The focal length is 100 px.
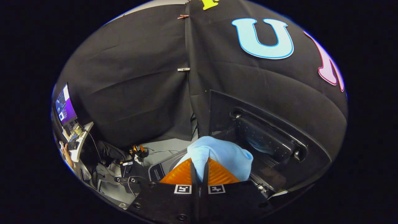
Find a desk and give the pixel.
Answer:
(81, 140)

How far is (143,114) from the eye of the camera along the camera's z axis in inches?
32.58

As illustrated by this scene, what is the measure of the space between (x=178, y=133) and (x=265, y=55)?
1105mm

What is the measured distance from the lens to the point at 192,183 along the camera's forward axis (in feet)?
0.24

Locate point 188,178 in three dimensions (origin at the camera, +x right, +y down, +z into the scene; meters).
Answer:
(-0.013, 0.072, 0.084)

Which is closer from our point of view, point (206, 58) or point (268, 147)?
point (268, 147)

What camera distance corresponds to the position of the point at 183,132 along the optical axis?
1104 millimetres

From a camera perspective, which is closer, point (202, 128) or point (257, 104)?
point (257, 104)

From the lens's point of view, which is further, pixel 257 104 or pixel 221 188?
pixel 257 104

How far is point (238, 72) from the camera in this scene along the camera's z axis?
493mm

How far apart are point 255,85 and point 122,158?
1.37 metres

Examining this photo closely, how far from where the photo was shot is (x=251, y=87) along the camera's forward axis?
47.4cm

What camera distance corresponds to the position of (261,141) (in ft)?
0.62

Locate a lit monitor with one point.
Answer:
(64, 106)

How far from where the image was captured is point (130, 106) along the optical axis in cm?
71.8

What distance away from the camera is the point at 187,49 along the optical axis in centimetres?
68.0

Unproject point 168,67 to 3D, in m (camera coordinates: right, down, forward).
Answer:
(-0.271, -0.453, 0.714)

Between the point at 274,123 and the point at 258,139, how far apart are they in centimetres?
5.9

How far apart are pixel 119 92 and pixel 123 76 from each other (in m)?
0.16
